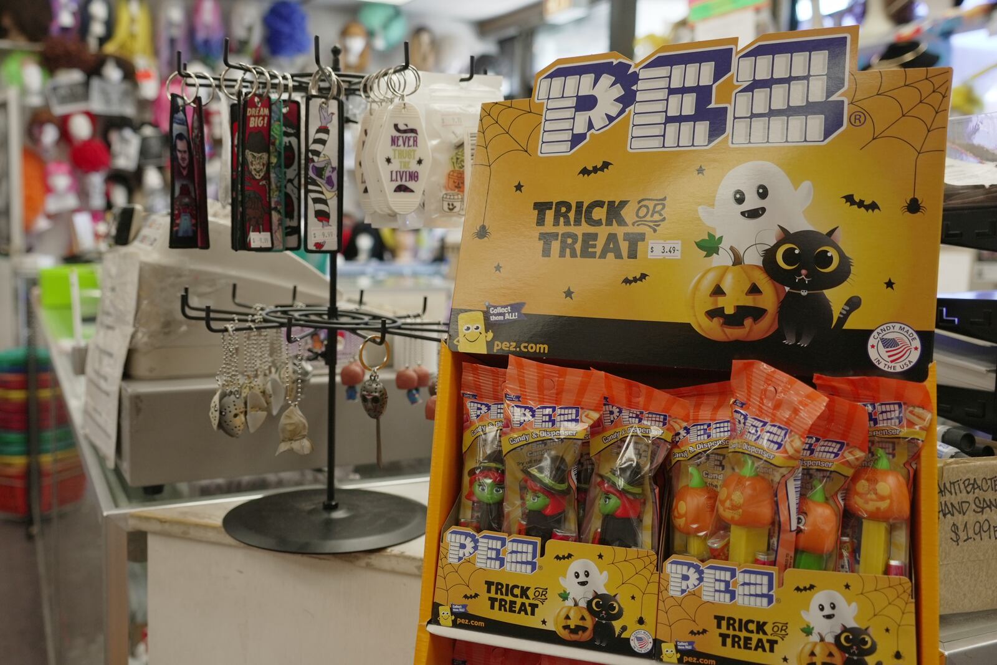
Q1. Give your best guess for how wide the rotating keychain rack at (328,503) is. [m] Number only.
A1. 0.244

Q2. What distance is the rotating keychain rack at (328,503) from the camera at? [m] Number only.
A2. 1.228

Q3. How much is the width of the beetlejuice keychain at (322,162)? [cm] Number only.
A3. 3.2

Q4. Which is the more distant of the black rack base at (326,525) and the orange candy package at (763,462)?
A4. black rack base

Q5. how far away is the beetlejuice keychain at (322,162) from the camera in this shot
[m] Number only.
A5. 1.099

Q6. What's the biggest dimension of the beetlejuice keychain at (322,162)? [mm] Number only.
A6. 162

